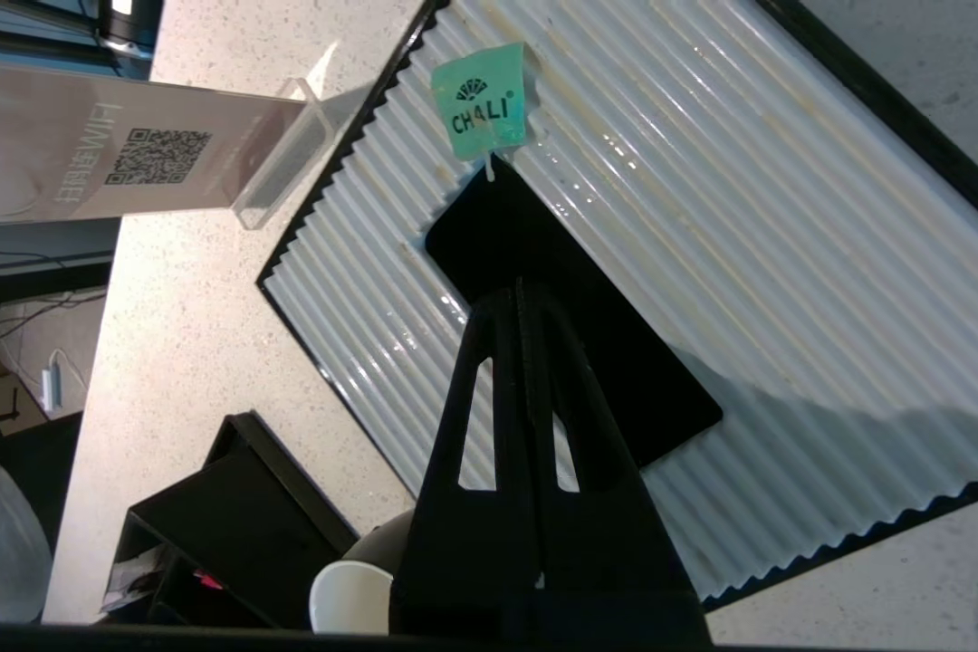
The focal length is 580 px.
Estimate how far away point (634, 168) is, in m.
0.11
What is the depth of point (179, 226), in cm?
42.6
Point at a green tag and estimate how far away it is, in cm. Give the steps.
Position in the image: (480, 100)
Opposite edges: (475, 51), (507, 147)
Apparent span = sqrt((507 - 475)^2 + (147 - 51)^2) = 101 px
Real span ≈ 2.0 cm
Distance = focal length * real span / apparent span = 580 * 2.0 / 101 = 11.5 cm
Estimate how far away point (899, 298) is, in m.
0.09
